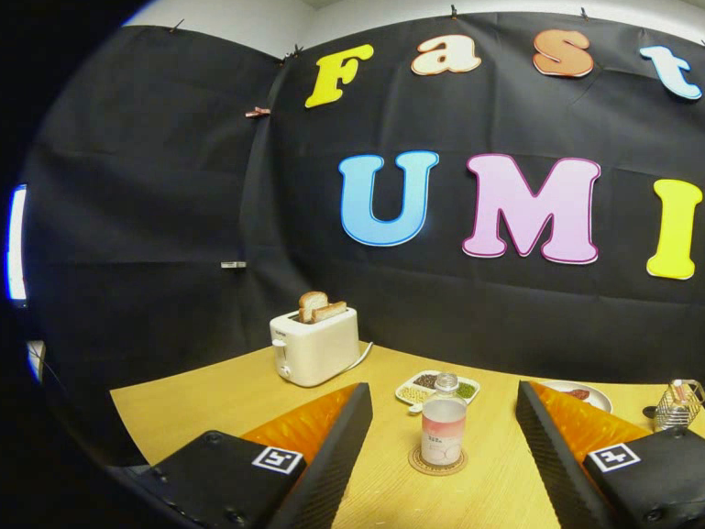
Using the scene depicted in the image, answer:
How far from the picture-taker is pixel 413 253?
80.6cm

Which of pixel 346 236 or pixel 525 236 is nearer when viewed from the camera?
pixel 525 236

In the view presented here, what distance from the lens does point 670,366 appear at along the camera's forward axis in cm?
40.8

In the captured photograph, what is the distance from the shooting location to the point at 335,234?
0.960 meters

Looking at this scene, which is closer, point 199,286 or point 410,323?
point 410,323

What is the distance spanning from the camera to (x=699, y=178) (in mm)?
331

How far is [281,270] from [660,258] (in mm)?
1209

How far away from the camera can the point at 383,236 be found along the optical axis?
855 mm

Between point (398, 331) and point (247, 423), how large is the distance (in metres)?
0.533

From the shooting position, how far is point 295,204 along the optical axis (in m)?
1.062

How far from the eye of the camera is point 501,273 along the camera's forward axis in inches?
26.52

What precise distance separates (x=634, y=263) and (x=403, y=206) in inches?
25.31

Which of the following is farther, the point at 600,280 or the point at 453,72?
the point at 453,72

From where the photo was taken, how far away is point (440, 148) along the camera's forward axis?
29.25 inches

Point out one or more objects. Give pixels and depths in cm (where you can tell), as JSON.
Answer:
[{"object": "round coaster", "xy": [436, 466], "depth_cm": 32.1}, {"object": "juice bottle", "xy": [443, 429], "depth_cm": 29.8}, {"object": "snack tray", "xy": [426, 391]}, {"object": "toaster", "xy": [313, 345], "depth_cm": 61.9}]

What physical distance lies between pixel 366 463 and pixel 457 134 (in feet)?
2.872

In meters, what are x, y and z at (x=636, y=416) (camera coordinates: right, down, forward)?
(0.514, 0.365, 0.310)

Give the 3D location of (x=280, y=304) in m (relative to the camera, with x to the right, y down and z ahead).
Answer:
(-0.286, 0.174, 1.146)
